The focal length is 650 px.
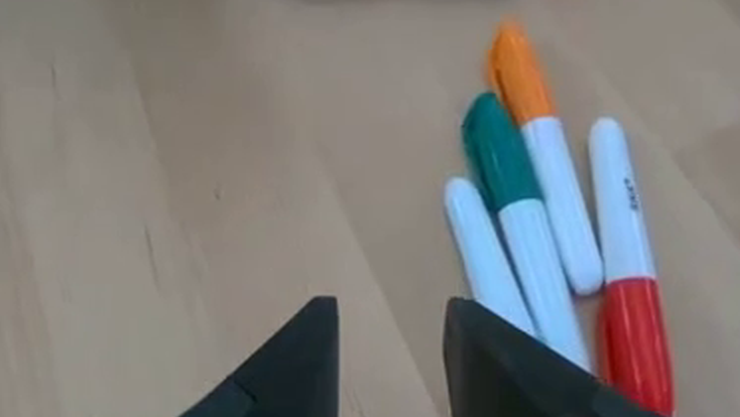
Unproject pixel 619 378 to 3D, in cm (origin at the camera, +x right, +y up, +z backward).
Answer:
(6.1, -4.2, -16.1)

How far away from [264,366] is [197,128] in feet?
0.493

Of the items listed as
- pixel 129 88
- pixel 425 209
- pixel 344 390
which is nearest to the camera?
pixel 344 390

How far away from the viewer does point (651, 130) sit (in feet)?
0.652

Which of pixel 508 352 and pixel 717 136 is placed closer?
pixel 508 352

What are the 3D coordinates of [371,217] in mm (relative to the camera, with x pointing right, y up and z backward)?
(0, -3, -193)

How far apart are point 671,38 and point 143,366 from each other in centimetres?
19.2

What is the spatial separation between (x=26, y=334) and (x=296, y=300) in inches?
3.23

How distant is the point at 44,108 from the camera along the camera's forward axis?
0.223 meters

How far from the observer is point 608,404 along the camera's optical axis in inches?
2.77

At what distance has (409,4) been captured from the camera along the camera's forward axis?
0.229 m

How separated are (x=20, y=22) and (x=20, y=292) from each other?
0.373 feet

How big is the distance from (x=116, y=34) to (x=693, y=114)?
198 millimetres

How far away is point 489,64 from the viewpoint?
20.8cm

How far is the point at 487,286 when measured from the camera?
6.76 inches

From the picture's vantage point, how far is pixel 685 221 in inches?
7.27

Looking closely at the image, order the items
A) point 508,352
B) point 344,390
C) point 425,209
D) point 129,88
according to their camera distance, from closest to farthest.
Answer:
point 508,352, point 344,390, point 425,209, point 129,88

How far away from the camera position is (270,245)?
7.54 inches

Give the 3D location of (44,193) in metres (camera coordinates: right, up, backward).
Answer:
(-0.107, 0.005, -0.206)

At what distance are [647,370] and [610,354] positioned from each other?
0.033 ft

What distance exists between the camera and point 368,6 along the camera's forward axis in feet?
0.755

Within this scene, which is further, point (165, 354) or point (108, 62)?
point (108, 62)
